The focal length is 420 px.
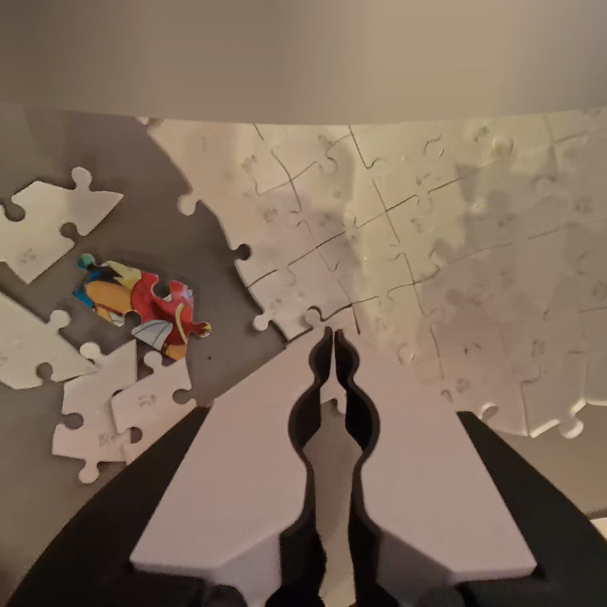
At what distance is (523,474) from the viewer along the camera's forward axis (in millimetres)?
73

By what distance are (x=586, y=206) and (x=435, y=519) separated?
0.083m

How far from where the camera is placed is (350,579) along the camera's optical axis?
0.491ft

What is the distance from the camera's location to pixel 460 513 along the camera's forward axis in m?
0.066

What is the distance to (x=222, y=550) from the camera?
61 millimetres

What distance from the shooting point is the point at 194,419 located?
0.091 meters

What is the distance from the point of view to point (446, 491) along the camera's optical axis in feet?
0.230

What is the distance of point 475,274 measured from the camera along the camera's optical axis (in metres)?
0.130

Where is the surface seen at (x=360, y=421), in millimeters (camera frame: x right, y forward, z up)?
(14, 99, -29)

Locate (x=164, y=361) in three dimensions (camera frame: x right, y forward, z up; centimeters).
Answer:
(-4.8, 14.9, -2.2)

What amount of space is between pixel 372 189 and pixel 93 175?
9.3 centimetres

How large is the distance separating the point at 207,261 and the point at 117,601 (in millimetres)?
117

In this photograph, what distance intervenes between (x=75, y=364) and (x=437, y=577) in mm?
129

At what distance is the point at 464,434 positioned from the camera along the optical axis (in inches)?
3.30

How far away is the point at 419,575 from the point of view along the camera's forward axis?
0.194 ft

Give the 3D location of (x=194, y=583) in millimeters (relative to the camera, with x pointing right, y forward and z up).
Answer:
(-16, 57, -41)
